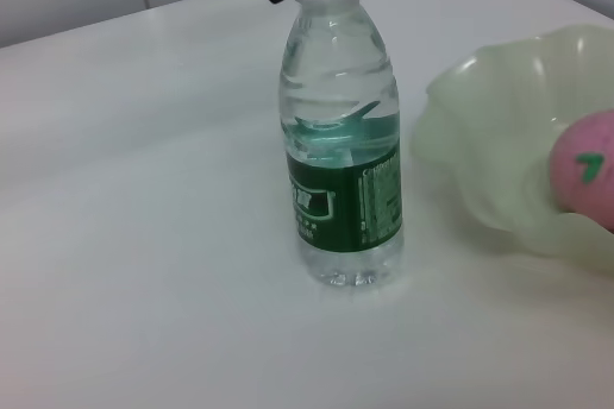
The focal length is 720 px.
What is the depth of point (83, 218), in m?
0.492
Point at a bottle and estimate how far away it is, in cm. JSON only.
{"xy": [339, 101], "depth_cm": 33.4}
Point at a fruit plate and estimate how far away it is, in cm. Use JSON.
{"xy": [495, 115], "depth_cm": 46.8}
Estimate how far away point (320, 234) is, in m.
0.375
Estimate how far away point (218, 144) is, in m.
0.545
